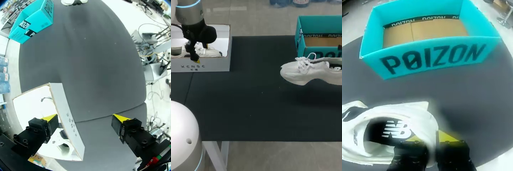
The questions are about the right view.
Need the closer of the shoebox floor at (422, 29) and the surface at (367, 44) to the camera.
surface at (367, 44)

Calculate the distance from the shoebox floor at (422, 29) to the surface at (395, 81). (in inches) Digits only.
10.5

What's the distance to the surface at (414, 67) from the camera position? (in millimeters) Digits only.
337

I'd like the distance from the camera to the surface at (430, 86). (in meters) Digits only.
0.358

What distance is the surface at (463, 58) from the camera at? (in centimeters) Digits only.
32.6

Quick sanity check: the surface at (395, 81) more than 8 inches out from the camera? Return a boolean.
True

